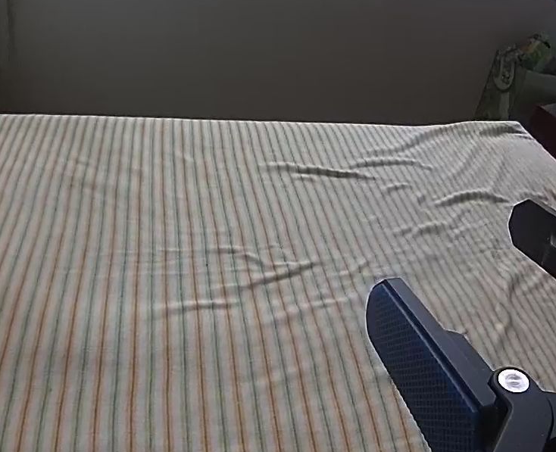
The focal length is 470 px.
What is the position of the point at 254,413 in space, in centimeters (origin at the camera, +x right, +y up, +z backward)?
(-0.8, -9.9, -23.4)

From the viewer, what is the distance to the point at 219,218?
347mm

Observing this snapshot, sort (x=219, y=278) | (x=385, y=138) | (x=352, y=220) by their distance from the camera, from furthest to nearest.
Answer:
(x=385, y=138)
(x=352, y=220)
(x=219, y=278)

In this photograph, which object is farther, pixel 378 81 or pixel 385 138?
pixel 378 81

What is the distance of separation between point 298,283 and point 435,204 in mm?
176

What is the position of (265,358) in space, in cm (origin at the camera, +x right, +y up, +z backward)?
(-0.5, -7.6, -26.2)

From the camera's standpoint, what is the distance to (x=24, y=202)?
12.31 inches

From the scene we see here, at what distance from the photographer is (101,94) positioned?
79.8 cm

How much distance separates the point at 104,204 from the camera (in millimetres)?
330

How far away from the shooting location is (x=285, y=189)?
0.392 metres

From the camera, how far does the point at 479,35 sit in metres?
0.923

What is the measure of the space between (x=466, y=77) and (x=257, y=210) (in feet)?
2.769

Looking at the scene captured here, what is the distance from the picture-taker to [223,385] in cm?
24.3

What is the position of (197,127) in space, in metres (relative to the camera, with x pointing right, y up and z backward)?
(-0.077, 0.095, -0.437)

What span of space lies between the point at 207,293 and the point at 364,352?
0.105m

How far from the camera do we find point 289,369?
0.853 feet

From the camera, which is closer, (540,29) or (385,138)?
(385,138)

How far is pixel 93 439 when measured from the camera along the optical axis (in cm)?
20.0

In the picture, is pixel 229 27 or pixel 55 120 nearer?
pixel 55 120

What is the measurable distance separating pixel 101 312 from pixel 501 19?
1030mm

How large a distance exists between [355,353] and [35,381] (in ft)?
0.601

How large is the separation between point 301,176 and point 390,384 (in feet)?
0.676

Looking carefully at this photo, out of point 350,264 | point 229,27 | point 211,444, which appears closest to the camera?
point 211,444
